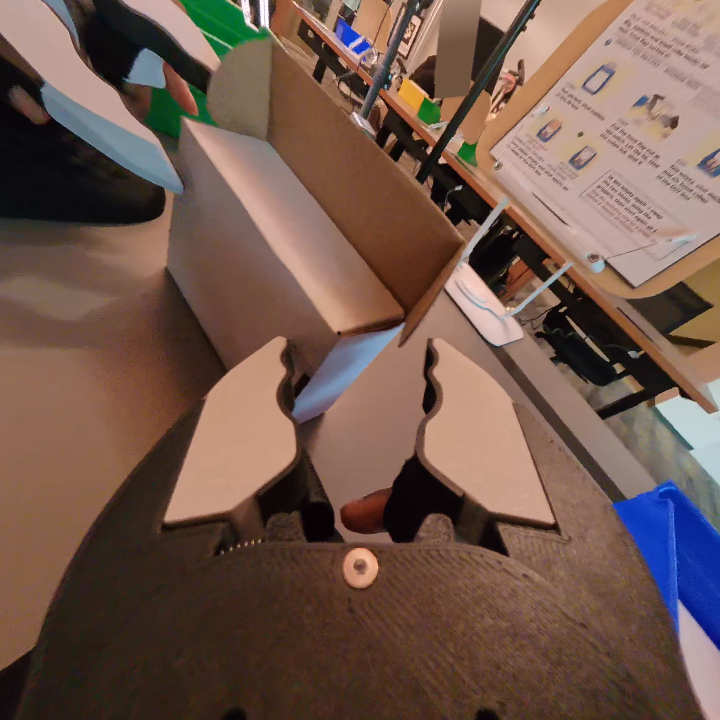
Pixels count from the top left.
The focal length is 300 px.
the sign board @ (608, 132) observed depth ... 38.4 centimeters
the surface at (473, 446) to the sign board @ (608, 132) dist ... 52.3 centimeters
depth to the surface at (662, 303) ... 184.8 centimeters
depth reading for the surface at (274, 449) ... 7.5 centimeters
farther from viewpoint the surface at (524, 234) vs the surface at (473, 446) ... The surface at (524, 234)
